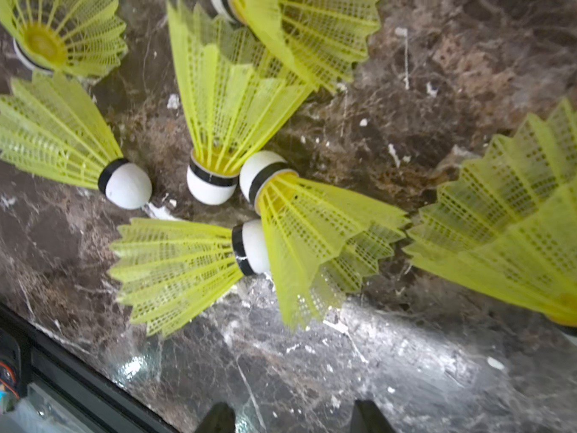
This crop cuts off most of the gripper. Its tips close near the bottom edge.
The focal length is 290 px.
[request] Euclidean distance, fingertips → the neon yellow-green plastic shuttlecock at pixel (66, 34) in mm?
[reply] 261 millimetres
